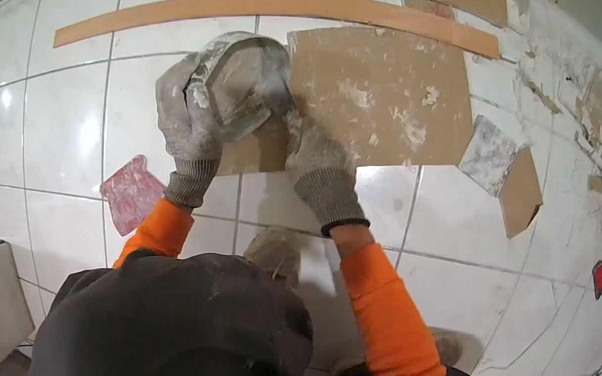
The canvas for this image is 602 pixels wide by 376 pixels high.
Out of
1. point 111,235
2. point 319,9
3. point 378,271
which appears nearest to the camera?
point 378,271

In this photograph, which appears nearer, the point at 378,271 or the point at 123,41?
the point at 378,271

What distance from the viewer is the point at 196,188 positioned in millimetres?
372

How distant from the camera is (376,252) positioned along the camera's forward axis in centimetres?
36.6

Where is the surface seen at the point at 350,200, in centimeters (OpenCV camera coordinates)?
(6.4, 1.4, 39.1)

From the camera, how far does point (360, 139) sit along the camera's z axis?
488 millimetres

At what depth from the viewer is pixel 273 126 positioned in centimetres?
48.3

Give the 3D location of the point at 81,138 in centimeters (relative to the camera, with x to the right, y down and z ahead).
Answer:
(-45.2, -12.6, 51.8)

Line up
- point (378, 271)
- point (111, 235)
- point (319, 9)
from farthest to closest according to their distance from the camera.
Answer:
point (111, 235), point (319, 9), point (378, 271)

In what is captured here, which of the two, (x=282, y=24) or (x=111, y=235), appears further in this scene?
(x=111, y=235)

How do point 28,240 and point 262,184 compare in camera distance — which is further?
point 28,240

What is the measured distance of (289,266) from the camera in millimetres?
494

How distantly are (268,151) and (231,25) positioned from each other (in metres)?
0.238

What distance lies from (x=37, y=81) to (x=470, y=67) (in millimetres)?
917

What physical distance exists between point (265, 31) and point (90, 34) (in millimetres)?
378

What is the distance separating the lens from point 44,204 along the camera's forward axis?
0.554 meters

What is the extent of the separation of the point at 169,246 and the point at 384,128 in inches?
14.60

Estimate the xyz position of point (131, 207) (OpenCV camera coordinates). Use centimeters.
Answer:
(-33.3, 3.0, 53.6)

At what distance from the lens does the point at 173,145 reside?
336mm

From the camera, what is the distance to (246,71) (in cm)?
43.5

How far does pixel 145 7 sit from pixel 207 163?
0.397m

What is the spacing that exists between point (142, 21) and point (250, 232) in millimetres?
469

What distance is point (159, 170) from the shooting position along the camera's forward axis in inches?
20.68
